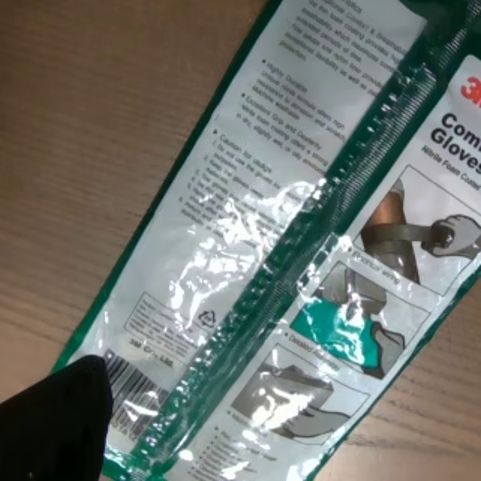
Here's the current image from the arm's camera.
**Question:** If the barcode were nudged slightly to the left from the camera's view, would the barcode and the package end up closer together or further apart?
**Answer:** further apart

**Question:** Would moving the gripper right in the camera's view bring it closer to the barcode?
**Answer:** no

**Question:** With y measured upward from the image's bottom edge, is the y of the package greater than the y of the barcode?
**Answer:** yes

